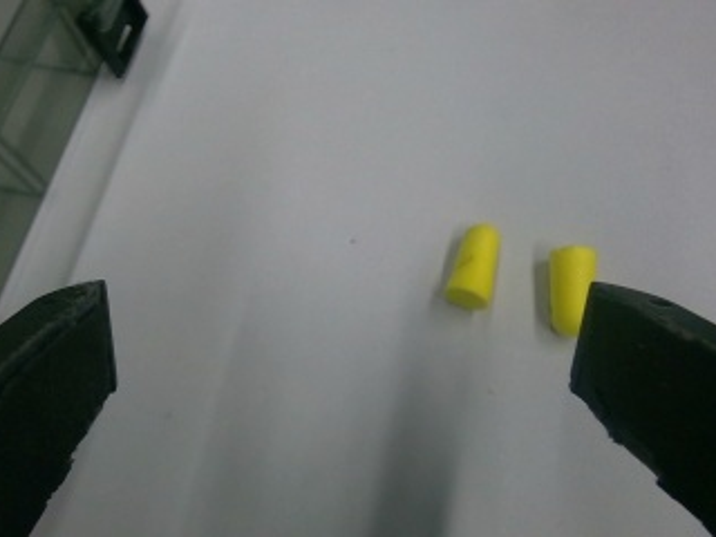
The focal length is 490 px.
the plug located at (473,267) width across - 1 cm
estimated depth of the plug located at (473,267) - 14 cm
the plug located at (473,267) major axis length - 3 cm
